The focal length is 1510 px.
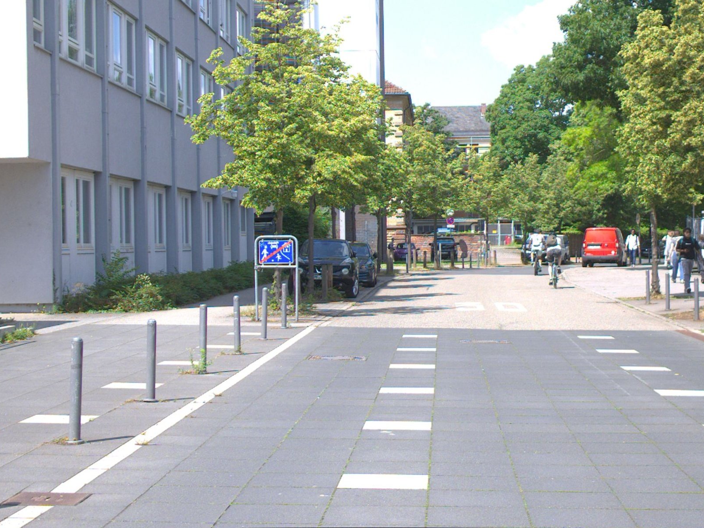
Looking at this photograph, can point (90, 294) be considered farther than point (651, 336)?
Yes

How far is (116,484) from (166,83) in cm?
3428

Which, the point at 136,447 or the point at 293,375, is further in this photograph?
the point at 293,375

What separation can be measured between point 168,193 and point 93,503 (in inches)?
1382

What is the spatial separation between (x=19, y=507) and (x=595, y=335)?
1740 cm

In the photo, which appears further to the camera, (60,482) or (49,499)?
(60,482)

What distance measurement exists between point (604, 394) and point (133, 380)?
200 inches

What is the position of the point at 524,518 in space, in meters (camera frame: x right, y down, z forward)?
(0.97, 1.43, 8.51)

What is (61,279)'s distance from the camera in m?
31.4

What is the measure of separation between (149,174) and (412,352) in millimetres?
19984

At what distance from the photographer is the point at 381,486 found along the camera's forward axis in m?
9.60

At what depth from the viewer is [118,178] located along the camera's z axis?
3604 cm

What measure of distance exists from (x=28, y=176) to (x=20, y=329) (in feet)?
21.1

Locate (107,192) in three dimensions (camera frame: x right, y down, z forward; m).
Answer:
(-5.82, -1.68, 35.94)

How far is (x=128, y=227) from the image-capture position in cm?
3822

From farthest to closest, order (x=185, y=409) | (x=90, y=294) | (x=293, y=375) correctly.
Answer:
(x=90, y=294) → (x=293, y=375) → (x=185, y=409)

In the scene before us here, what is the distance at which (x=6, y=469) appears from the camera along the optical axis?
1019 centimetres

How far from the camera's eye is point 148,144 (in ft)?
130

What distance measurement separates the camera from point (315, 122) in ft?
96.8

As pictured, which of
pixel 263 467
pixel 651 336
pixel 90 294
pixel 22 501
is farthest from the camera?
pixel 90 294

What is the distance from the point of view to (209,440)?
1170 cm

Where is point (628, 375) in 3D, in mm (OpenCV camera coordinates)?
(3257, 1301, 17761)

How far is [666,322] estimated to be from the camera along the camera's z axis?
28679 mm
